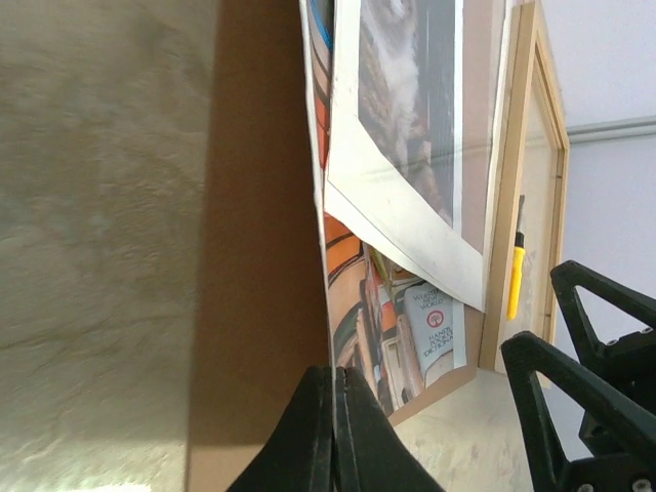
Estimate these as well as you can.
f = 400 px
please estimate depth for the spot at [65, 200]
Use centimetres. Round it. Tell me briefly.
The spot at [65, 200] lies at roughly 10 cm from the camera.

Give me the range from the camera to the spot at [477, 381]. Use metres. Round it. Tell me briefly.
Relative to the camera, the spot at [477, 381] sits at a depth of 0.38 m.

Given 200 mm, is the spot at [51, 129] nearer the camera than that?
yes

